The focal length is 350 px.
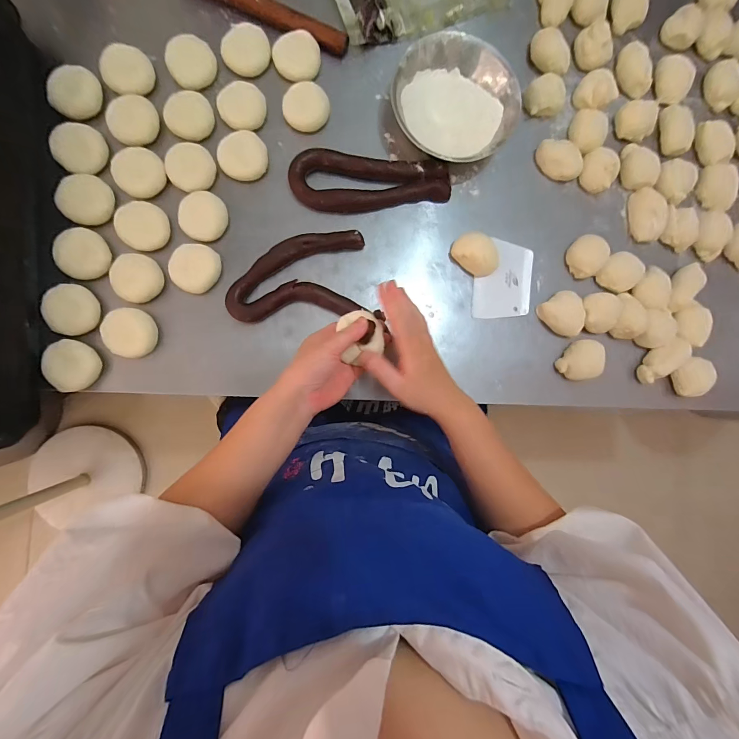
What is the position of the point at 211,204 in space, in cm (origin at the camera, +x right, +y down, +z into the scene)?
(-22.4, -23.4, 49.7)

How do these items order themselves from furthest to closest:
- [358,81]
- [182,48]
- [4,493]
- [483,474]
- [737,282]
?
[4,493]
[737,282]
[358,81]
[182,48]
[483,474]

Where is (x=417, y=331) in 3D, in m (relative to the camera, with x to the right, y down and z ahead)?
(0.056, -0.045, 0.412)

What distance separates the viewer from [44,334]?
0.501m

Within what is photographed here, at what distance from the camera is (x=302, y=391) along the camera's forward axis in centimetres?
36.5

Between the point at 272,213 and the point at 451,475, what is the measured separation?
1.480 ft

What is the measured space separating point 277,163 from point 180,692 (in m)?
0.598

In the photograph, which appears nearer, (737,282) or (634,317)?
(634,317)

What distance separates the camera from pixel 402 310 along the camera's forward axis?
0.419 m

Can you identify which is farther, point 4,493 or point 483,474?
point 4,493

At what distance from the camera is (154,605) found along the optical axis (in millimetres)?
234

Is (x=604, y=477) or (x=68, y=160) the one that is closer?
(x=68, y=160)

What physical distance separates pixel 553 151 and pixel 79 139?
0.707 meters

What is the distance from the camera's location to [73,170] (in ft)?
1.623

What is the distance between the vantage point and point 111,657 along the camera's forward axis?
0.614ft

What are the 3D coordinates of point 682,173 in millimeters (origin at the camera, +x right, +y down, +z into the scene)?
(512, -320, 574)

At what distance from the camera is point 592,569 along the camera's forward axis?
0.273 m

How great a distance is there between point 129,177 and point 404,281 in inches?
16.32

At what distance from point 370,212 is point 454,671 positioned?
543 mm

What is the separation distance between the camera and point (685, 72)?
1.874ft

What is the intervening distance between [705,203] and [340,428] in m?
0.726

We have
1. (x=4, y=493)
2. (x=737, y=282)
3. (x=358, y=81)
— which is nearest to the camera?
(x=358, y=81)

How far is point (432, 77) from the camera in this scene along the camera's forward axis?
547mm
